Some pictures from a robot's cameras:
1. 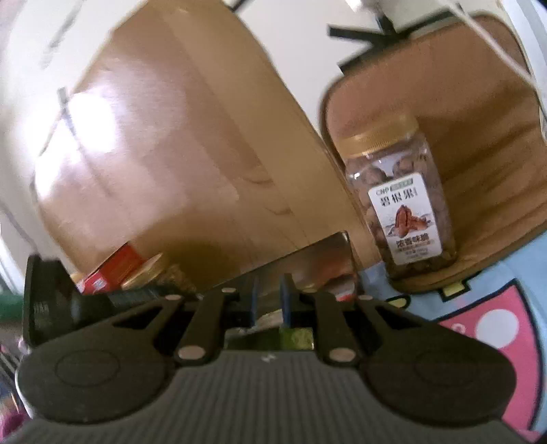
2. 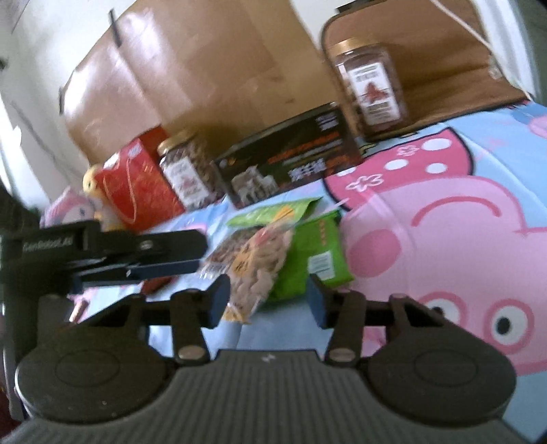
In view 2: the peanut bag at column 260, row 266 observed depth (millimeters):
167
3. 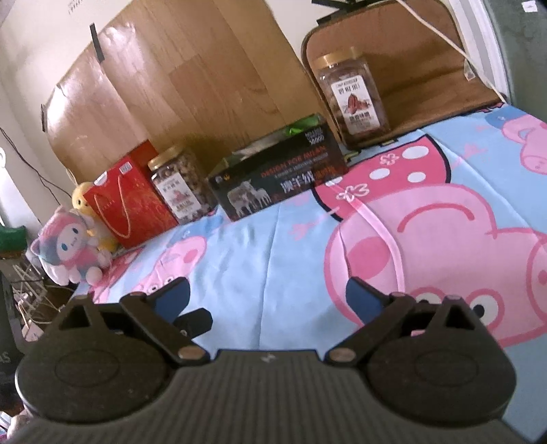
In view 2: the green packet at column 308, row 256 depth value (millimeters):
175
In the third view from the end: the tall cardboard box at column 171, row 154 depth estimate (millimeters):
362
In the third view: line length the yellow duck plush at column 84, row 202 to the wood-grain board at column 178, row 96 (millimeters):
348
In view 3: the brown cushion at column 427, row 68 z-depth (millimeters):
372
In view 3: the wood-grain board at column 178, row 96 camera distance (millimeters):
485
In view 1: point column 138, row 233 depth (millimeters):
456
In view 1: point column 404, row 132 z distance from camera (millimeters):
193
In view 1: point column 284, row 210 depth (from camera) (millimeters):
365
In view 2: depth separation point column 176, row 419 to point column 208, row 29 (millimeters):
364
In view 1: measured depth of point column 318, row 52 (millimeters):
258
